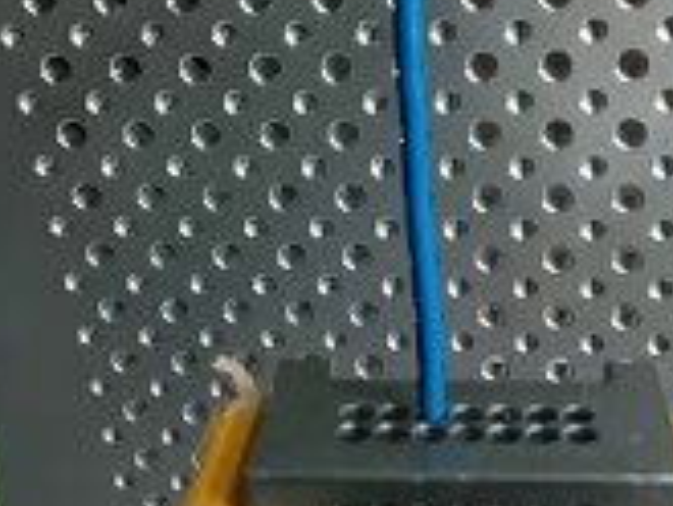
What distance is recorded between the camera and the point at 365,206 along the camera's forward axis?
14.10 inches

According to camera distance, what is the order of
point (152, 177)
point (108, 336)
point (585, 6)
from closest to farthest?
point (585, 6) < point (152, 177) < point (108, 336)

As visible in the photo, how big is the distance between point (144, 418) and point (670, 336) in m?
0.175

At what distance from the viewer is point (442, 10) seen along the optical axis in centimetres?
32.4

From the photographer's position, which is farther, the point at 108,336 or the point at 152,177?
the point at 108,336

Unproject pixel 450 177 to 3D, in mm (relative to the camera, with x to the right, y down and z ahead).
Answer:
(33, -22, 349)

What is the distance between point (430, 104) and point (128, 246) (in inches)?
4.13

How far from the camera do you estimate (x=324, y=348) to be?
0.387 m

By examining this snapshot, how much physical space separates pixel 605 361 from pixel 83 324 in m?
0.165

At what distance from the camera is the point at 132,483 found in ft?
1.416

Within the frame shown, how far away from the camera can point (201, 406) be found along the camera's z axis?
408mm

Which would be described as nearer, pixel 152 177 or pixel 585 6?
pixel 585 6

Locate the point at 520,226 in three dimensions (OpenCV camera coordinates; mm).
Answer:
(53, -8, 353)

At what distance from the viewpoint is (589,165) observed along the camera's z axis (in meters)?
0.338

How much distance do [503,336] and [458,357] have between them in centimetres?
1.7

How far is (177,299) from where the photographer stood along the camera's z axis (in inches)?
15.26

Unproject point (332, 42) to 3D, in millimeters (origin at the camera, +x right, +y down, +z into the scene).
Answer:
(-1, -57, 334)

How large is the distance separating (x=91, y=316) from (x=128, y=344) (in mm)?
15

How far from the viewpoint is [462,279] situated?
1.198 feet

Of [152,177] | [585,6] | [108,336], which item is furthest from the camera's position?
[108,336]

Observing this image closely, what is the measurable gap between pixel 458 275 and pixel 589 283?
0.128ft

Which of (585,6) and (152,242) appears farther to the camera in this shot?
(152,242)

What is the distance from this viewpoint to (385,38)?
0.331 metres
